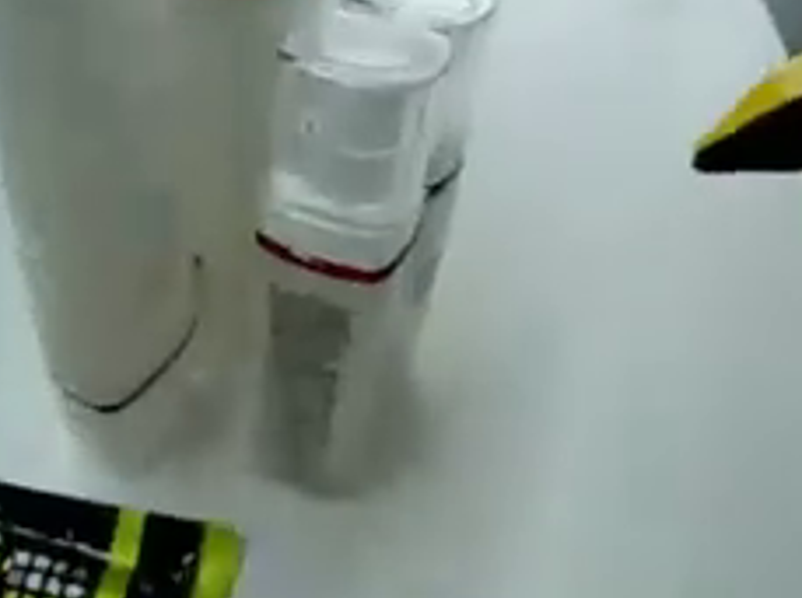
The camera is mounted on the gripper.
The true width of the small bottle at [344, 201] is 0.03 m.
